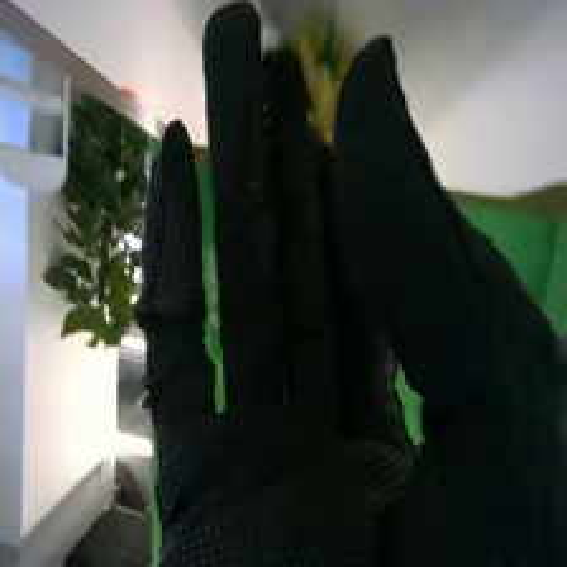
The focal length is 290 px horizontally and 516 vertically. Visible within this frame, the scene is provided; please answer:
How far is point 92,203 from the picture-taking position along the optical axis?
2.40 meters

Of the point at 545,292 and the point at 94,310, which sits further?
the point at 94,310

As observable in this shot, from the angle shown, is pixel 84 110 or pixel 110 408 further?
pixel 110 408

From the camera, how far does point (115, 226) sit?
2508mm

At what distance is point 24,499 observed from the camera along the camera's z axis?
7.306 feet

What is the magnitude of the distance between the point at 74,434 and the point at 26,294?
0.96 meters

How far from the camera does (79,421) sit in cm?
275.3

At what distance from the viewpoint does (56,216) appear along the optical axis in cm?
229.2

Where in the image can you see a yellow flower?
(327, 87)

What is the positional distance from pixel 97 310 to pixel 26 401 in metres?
0.60

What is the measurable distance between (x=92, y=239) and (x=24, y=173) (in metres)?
0.51

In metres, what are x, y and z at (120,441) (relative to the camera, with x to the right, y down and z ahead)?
(-2.088, 1.136, 3.571)

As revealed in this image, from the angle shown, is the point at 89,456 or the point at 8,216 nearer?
the point at 8,216

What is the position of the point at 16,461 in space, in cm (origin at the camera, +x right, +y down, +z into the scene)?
(-206.5, 77.9, 217.7)

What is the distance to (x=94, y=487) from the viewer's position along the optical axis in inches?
119.88

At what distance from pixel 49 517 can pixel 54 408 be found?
545 mm

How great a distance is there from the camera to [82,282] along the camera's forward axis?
7.951ft

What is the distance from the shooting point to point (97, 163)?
2.38m
